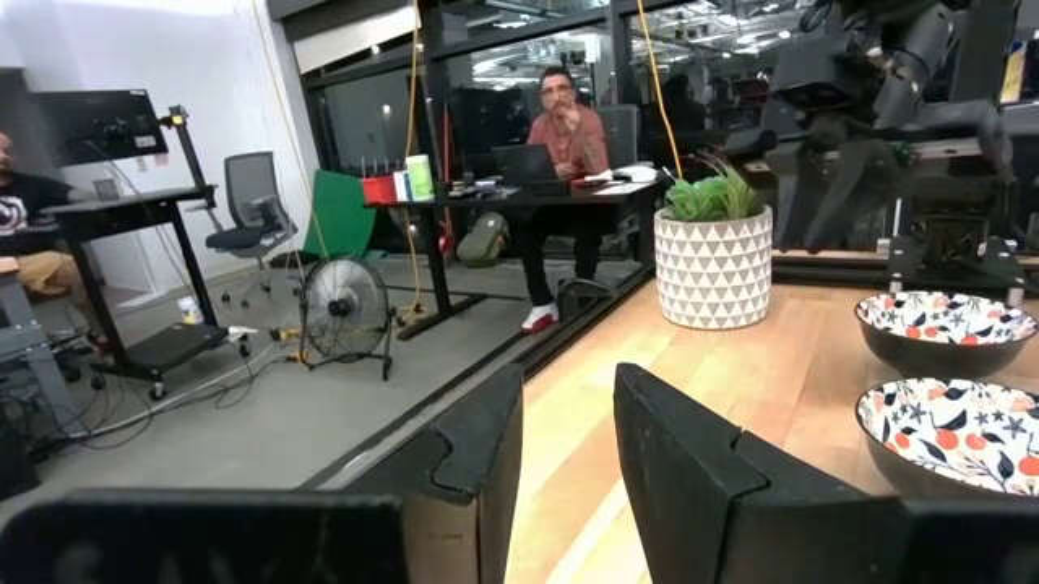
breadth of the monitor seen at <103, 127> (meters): 0.325
